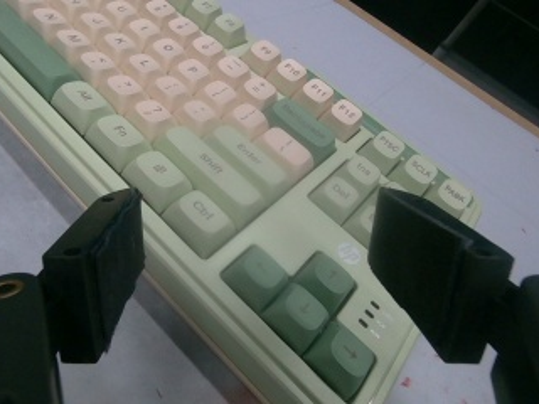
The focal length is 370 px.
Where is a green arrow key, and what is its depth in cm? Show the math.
Location: (305, 307)
Edges: (278, 297), (316, 335)
Size in the image = √((316 − 278)² + (335 − 297)²) = 54 px
Real size ≈ 1.7 cm
Depth = focal length × real size ÷ size in the image = 370 × 1.7 ÷ 54 = 11.6 cm
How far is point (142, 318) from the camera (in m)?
0.131
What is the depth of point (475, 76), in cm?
139.4
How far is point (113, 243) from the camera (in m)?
0.075
